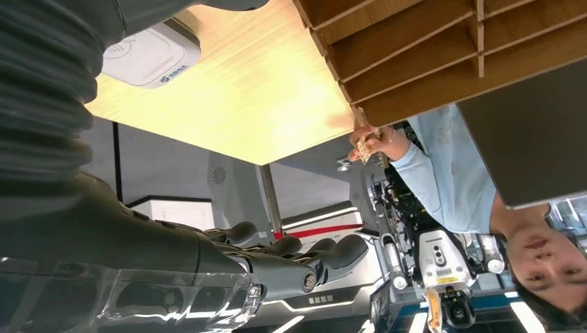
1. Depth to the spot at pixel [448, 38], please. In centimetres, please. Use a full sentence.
Along the camera's viewing axis, the spot at pixel [448, 38] is 23.0 cm out.
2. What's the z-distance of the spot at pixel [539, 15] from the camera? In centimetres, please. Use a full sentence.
Seen from the camera, the spot at pixel [539, 15] lies at a depth of 20.9 cm.
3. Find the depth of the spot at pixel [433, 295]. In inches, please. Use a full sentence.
The spot at pixel [433, 295] has a depth from the camera of 72.3 in.
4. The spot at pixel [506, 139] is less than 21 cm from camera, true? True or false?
false
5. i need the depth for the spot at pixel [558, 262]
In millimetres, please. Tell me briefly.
The depth of the spot at pixel [558, 262] is 660 mm.
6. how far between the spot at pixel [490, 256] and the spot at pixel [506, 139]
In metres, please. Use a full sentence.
The direct distance between the spot at pixel [490, 256] and the spot at pixel [506, 139] works out to 1.833 m.
